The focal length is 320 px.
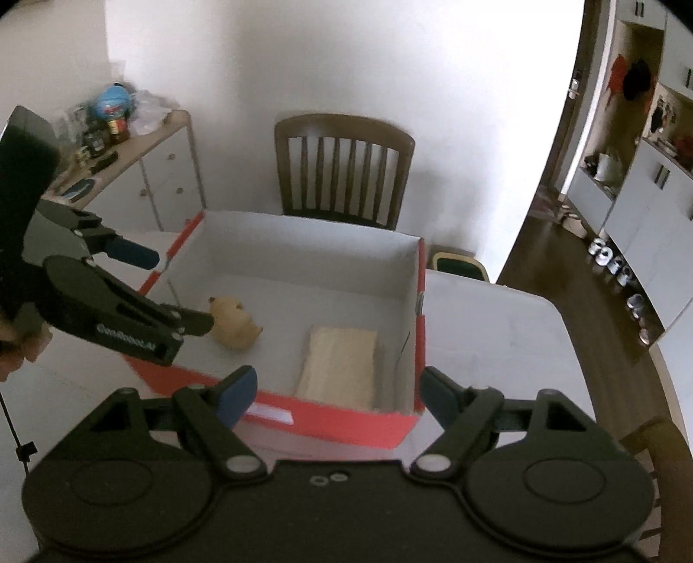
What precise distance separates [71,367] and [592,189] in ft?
9.797

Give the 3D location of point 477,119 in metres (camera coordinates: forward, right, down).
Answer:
(0.857, 0.441, -0.566)

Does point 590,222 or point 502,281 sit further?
point 590,222

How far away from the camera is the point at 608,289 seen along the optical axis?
1.620 m

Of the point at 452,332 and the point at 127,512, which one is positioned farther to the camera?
the point at 452,332

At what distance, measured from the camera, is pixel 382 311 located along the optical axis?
41.5cm

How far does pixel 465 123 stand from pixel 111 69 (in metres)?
1.302

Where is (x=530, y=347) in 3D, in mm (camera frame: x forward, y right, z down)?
(384, 262, 70)

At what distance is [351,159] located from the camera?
3.351ft

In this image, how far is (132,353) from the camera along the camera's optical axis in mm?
136

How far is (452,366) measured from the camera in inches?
14.29

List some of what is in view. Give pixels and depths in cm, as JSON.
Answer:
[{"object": "sideboard", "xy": [165, 173], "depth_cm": 89.3}, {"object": "shallow cardboard box", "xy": [329, 422], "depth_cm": 25.1}, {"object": "dark wooden chair", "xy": [342, 169], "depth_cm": 105.3}]

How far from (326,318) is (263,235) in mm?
130

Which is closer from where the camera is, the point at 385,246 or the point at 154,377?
the point at 154,377

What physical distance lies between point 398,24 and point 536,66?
444mm

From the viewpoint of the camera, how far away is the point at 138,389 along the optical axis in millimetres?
318

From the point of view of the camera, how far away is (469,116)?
856 mm

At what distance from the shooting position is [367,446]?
0.296 metres
